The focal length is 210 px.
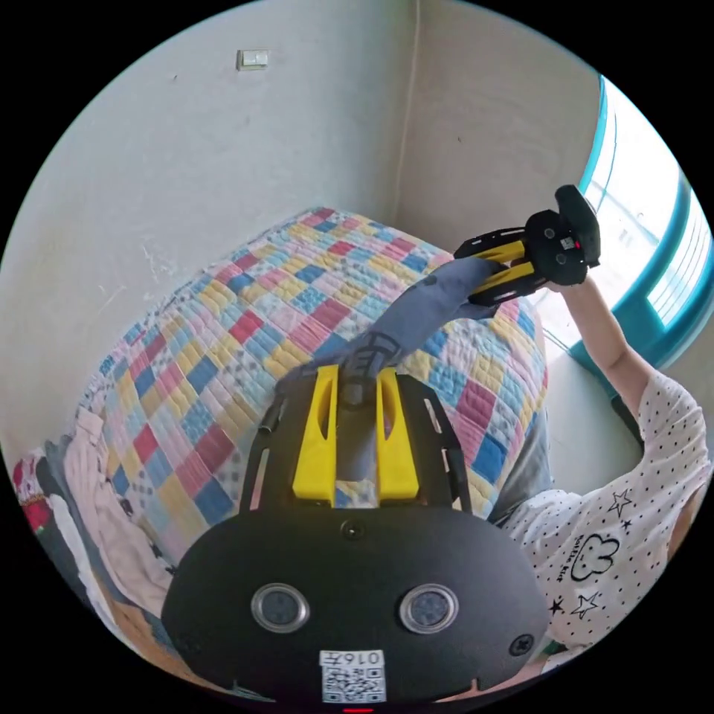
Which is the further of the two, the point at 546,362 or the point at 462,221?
the point at 462,221

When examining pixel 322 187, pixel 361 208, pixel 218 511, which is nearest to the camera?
pixel 218 511

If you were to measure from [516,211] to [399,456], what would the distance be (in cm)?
152.4

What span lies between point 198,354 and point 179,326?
146 mm

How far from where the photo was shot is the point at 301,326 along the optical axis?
449 mm

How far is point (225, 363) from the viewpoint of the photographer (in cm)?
39.8

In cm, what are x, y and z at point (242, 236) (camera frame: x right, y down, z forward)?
(-42.6, -45.6, 59.7)

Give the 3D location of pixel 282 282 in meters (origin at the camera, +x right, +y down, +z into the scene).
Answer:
(-0.212, -0.217, 0.518)

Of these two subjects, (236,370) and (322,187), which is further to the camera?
(322,187)

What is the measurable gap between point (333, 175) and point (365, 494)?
1.163m

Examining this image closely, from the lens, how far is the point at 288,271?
0.546m

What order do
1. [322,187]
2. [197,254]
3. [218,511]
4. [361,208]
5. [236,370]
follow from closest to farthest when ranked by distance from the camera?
1. [218,511]
2. [236,370]
3. [197,254]
4. [322,187]
5. [361,208]

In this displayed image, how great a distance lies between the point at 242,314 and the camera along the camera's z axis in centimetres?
46.0

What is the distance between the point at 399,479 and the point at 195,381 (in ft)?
1.624

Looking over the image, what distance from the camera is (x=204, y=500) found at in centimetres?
26.6

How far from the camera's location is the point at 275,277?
528mm

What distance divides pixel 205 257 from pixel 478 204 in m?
1.479

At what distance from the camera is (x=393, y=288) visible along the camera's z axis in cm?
51.5

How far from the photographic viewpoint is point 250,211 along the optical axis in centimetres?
55.8

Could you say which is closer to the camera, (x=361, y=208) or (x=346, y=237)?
(x=346, y=237)

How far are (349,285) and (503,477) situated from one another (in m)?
0.564

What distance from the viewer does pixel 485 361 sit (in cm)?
40.2

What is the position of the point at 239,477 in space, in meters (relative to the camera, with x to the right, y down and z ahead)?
(-0.212, 0.201, 0.297)
